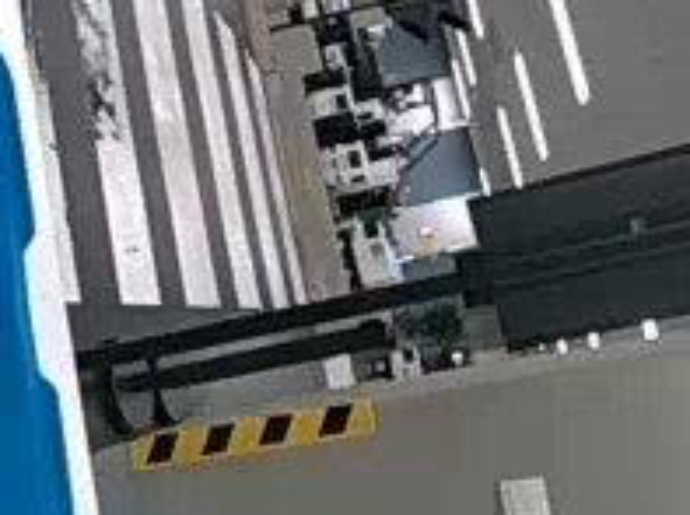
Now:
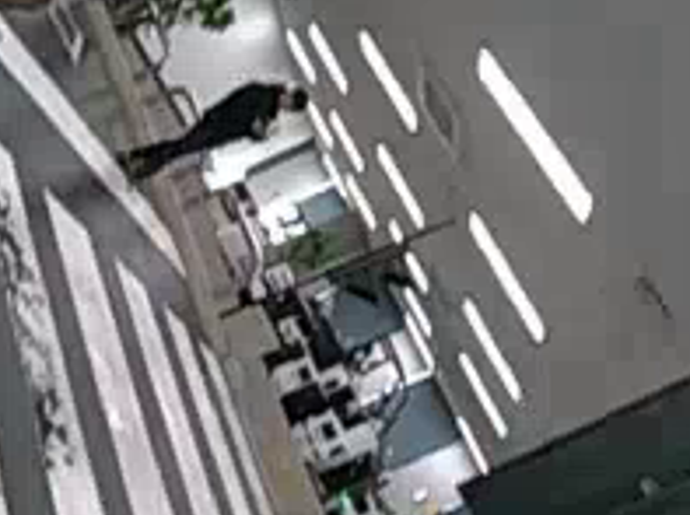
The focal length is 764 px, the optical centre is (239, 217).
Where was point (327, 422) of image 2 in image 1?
[354, 151]
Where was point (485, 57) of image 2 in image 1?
out of view
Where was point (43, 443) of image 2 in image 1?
[94, 115]
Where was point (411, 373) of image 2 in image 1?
[446, 120]
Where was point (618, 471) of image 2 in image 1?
[615, 208]
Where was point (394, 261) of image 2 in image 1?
[454, 1]
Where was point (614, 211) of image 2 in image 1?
out of view
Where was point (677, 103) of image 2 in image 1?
out of view
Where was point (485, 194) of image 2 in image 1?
out of view
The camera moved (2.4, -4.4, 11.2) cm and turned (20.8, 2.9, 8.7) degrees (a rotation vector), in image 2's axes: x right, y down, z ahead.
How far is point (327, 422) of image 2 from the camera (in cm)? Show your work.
Match in image 1: (354, 151)
Lens distortion: small
Without the rotation = (354, 151) rotated by (-20.8, -2.9, -8.7) degrees = (327, 418)
Disparity in y = 418 - 422 = -4 px, too small to triangulate
Estimated depth: about 951.2 cm
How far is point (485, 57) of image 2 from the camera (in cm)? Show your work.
Match in image 1: out of view, so can't triangulate
Estimated depth: about 489.2 cm
